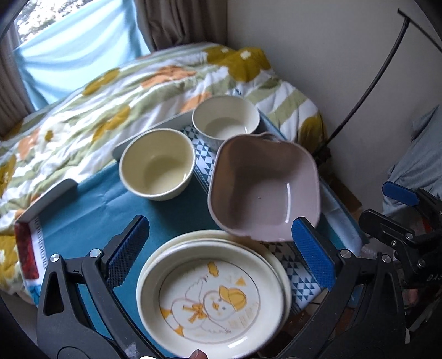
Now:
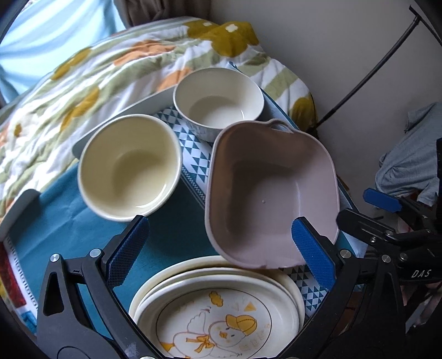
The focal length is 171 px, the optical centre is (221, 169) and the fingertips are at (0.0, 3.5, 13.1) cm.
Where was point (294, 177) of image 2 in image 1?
[285, 179]
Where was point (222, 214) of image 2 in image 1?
[225, 205]
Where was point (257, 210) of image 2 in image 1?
[254, 204]
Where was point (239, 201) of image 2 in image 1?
[239, 196]
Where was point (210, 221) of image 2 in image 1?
[212, 209]
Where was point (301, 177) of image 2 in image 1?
[291, 179]
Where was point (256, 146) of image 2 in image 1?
[252, 153]
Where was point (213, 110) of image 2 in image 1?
[224, 127]
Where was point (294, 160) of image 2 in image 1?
[284, 165]
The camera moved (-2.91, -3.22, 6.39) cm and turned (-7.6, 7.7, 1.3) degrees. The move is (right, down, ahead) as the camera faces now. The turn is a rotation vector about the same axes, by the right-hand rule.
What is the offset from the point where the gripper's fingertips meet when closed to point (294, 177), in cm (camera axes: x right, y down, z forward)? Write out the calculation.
Match in image 1: (285, 179)
Lens distortion: small
With the camera's turn undone = (285, 179) rotated by (7.6, -7.7, -1.3) degrees = (260, 155)
Parallax in x = 260 - 294 = -34 px
Pixels from centre = 260 - 221 = 39 px
Depth = (focal length * move right - pixels from centre * move ahead) / parallax = (171 * (-2.91) - 39 * 6.39) / (-34) = (-497.61 - 249.21) / (-34) = -746.82 / (-34) = 22.0 cm
Right of the camera ~ 10.0 cm
Down from the camera ~ 1.2 cm
From the fingertips = (right, down, depth) - fingertips = (10.0, 1.2, 22.0) - (0.0, 3.5, 13.1) = (10.0, -2.3, 8.9) cm
Would closing now pinch that exact spot? no
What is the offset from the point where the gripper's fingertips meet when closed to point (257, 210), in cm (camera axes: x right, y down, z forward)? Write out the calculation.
Match in image 1: (254, 204)
Lens distortion: small
With the camera's turn undone = (254, 204) rotated by (7.6, -7.7, -1.3) degrees = (231, 180)
Parallax in y = 180 - 210 = -30 px
Pixels from centre = 180 - 169 = 11 px
Depth = (focal length * move down - pixels from centre * move ahead) / parallax = (171 * (-3.22) - 11 * 6.39) / (-30) = (-550.62 - 70.29) / (-30) = -620.91 / (-30) = 20.7 cm
Right of the camera ~ 4.5 cm
Down from the camera ~ 5.2 cm
From the fingertips = (right, down, depth) - fingertips = (4.5, 5.2, 20.7) - (0.0, 3.5, 13.1) = (4.5, 1.7, 7.6) cm
Would closing now pinch that exact spot? no
